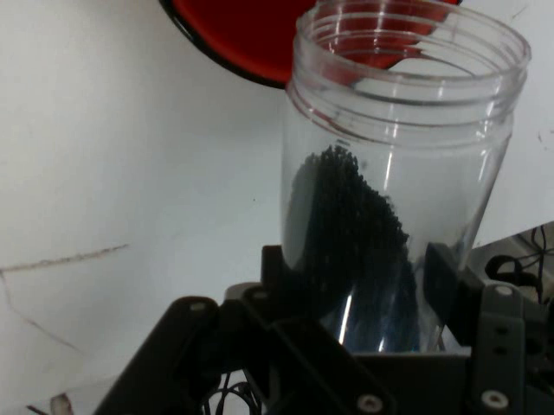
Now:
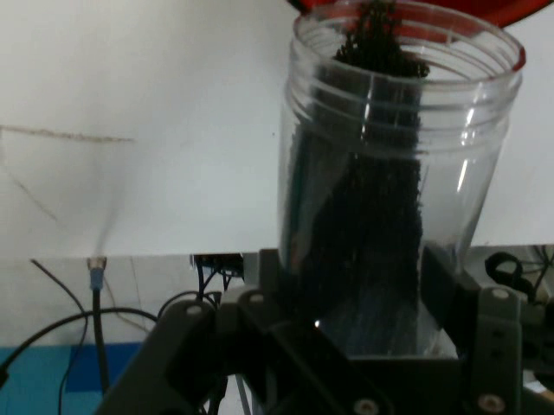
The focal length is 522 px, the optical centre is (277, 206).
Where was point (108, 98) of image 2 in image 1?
[96, 212]
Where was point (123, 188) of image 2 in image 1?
[129, 295]
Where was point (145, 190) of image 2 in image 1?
[150, 290]
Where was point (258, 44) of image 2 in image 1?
[218, 124]
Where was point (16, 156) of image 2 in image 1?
[22, 294]
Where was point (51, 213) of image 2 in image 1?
[66, 341]
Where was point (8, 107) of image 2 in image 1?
[5, 249]
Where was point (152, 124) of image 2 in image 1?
[142, 224]
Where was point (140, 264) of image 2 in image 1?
hidden
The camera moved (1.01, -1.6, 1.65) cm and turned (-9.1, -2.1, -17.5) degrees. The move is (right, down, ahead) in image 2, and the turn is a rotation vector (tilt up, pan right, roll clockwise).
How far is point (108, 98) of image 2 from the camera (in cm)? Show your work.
Match in image 1: (96, 212)
Lens distortion: small
Without the rotation = (96, 212) rotated by (9.1, 2.1, 17.5) degrees = (133, 78)
Shift in x = 133 − 108 = 25 px
Pixels from centre = 133 − 277 = -144 px
Depth = (focal length × move right − pixels from centre × move ahead) / shift = (522 × 1.01 − (-144) × 1.65) / 25 = (527.22 − (-237.6)) / 25 = 764.82 / 25 = 30.6 cm
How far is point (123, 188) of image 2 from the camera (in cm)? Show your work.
Match in image 1: (129, 295)
Lens distortion: small
Without the rotation = (129, 295) rotated by (9.1, 2.1, 17.5) degrees = (143, 167)
Shift in y = 167 − 188 = -21 px
Pixels from centre = 167 − 206 = -39 px
Depth = (focal length × move down − pixels from centre × move ahead) / shift = (522 × (-1.6) − (-39) × 1.65) / (-21) = (-835.2 − (-64.35)) / (-21) = -770.85 / (-21) = 36.7 cm
